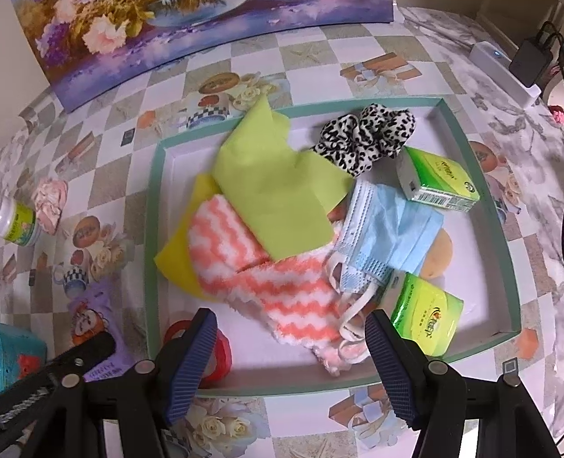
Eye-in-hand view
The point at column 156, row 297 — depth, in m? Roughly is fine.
0.20
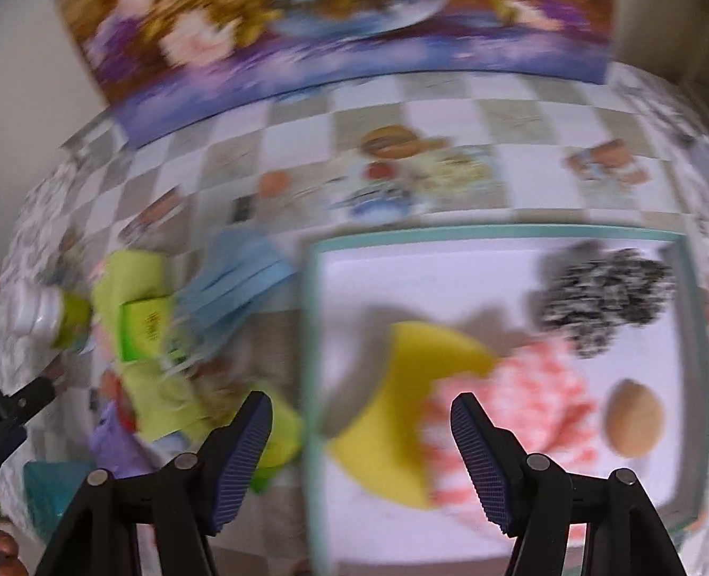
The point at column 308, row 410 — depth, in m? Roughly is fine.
0.17
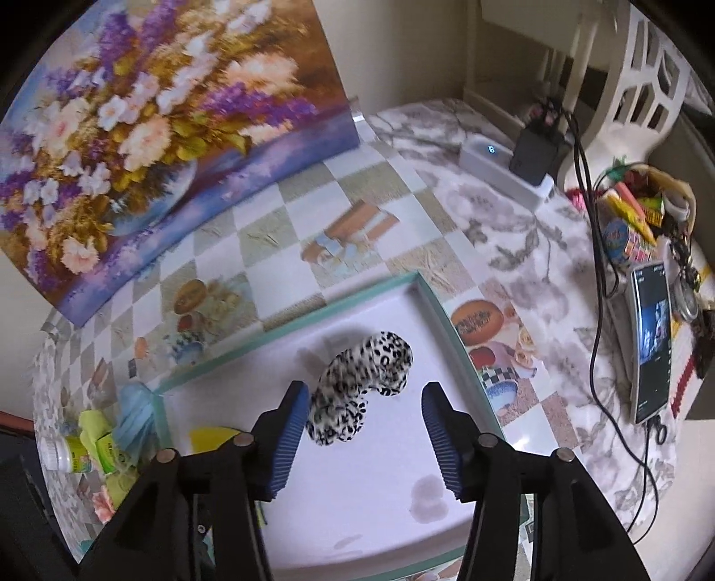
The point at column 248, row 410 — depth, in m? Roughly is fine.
0.22
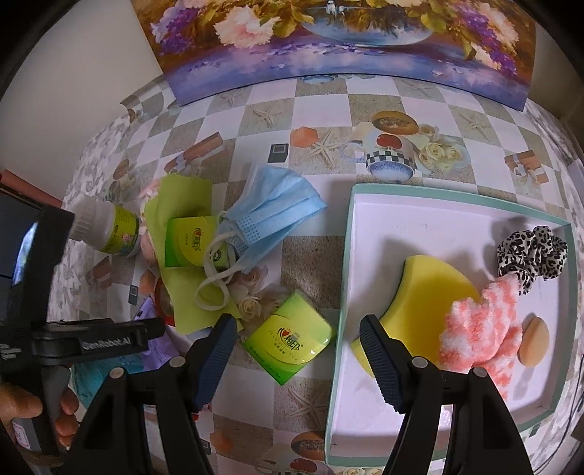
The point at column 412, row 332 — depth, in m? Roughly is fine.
0.13
